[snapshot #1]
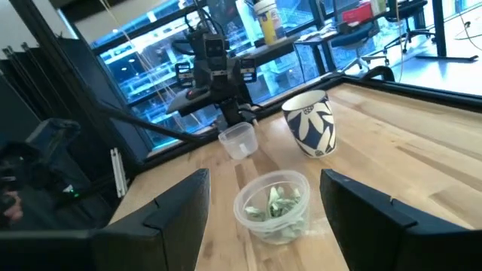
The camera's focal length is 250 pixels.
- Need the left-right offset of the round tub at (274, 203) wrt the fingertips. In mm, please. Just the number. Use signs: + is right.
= +30
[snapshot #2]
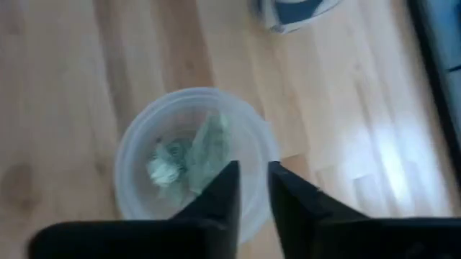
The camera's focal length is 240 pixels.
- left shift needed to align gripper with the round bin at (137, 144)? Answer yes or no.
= yes
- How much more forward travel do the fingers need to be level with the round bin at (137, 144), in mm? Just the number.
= 31
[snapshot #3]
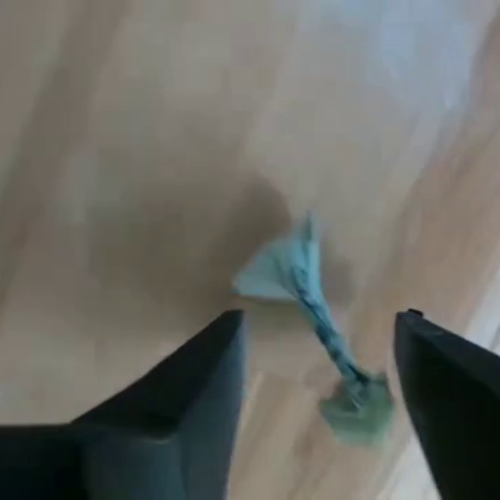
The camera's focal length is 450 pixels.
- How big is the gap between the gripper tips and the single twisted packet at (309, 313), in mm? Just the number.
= 8
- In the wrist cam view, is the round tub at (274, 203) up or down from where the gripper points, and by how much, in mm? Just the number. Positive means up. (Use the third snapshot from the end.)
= -142
